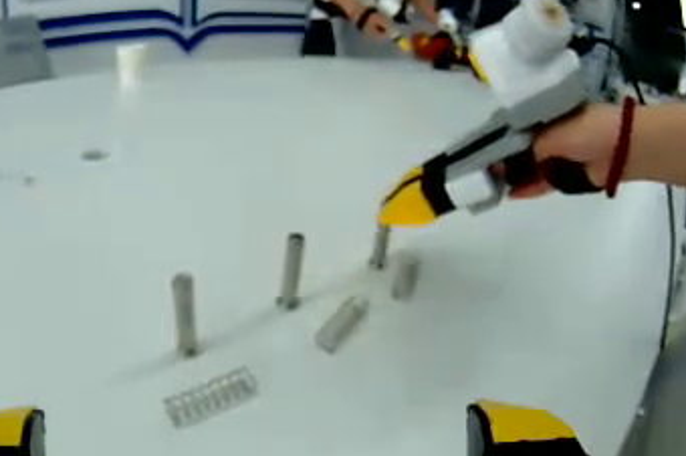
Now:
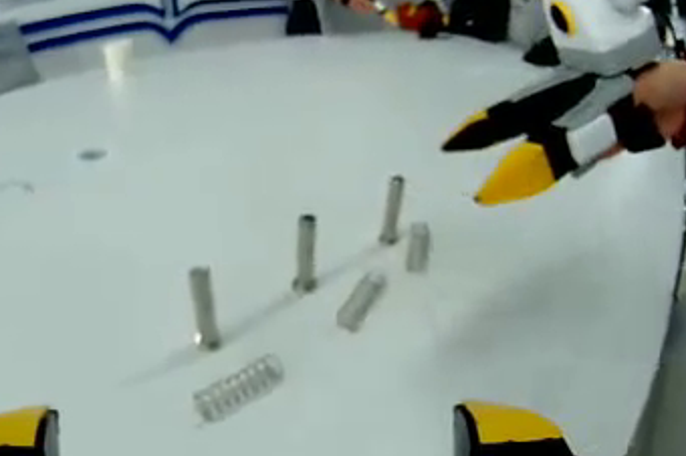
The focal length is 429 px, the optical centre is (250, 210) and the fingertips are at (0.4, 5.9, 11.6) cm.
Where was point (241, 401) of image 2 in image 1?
[211, 410]
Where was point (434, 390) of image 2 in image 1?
[411, 416]
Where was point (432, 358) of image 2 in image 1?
[410, 384]
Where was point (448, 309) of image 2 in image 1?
[429, 338]
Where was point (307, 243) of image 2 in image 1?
[294, 261]
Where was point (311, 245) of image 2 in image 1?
[297, 264]
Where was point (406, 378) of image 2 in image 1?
[382, 401]
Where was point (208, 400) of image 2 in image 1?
[179, 406]
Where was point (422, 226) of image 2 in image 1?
[411, 255]
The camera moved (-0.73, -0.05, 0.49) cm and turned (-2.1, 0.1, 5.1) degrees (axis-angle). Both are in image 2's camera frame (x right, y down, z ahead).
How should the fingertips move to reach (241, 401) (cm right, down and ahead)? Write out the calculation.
Match in image 1: (211, 410)
Lens distortion: too large to triangulate
Depth ≈ 22.3 cm
Right of the camera ≈ -0.5 cm
Down from the camera ≈ 10.7 cm
Offset = (right, down, depth) - fingertips = (-0.5, 10.7, 22.3) - (0.4, 5.9, 11.6) = (-0.9, 4.8, 10.7) cm
Between the fingers? no
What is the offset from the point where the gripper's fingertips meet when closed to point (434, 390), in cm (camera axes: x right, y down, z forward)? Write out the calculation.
Match in image 1: (411, 416)
Lens distortion: too large to triangulate
Depth ≈ 21.8 cm
Right of the camera ≈ 10.7 cm
Down from the camera ≈ 10.5 cm
Offset = (right, down, depth) - fingertips = (10.7, 10.5, 21.8) - (0.4, 5.9, 11.6) = (10.3, 4.6, 10.2) cm
Between the fingers? no
